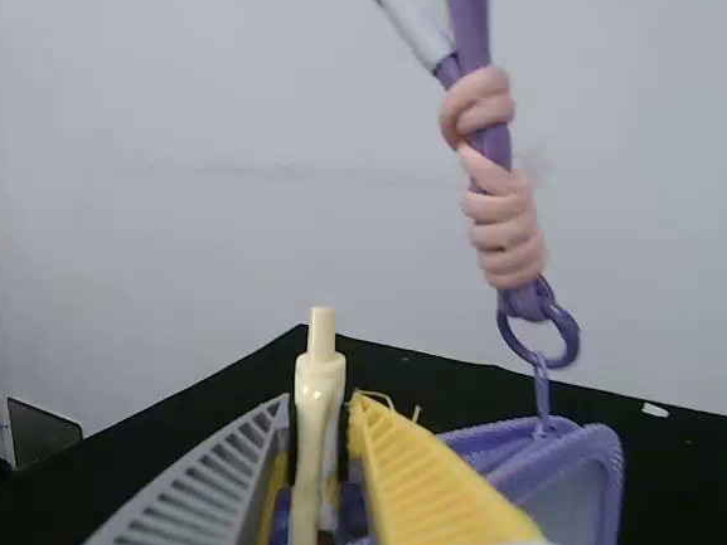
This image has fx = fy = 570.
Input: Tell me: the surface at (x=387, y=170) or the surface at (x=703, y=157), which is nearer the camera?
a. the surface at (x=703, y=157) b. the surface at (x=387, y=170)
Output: a
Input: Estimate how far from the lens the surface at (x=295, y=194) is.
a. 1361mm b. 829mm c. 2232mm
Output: b
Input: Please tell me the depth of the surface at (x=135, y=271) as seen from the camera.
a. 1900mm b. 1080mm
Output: b
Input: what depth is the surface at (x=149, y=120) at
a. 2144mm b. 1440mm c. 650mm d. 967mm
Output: d
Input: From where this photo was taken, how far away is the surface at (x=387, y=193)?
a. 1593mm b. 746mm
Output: b
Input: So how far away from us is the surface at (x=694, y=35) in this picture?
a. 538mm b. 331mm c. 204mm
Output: a
